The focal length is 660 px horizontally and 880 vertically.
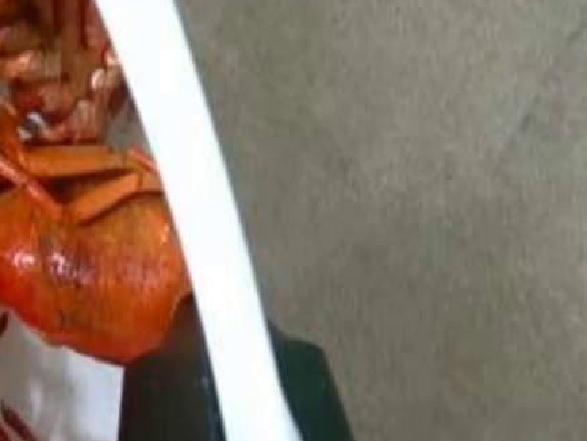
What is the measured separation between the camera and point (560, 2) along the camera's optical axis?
67.5 centimetres

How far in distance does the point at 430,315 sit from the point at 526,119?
0.162 m

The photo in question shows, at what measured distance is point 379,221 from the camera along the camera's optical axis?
2.237ft

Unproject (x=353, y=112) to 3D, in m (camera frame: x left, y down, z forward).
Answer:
(-0.055, -0.077, 0.675)

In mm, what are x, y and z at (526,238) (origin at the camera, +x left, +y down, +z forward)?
(-216, 15, 687)

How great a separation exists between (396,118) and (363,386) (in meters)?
0.200

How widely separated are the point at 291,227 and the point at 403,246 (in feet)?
0.358

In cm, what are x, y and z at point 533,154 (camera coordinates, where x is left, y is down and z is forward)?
(-21.9, -4.4, 68.3)

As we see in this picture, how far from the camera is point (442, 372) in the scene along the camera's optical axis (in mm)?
692

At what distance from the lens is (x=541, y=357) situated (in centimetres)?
69.6

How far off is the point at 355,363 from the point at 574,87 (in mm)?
276

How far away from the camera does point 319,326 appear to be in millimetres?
678

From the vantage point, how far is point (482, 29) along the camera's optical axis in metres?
0.675

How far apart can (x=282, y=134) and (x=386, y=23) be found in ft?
0.406

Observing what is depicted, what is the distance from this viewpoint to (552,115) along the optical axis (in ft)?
2.235

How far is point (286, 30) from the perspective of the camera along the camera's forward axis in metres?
0.669

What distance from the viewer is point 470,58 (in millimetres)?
676

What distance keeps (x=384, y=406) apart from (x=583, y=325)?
0.192 meters
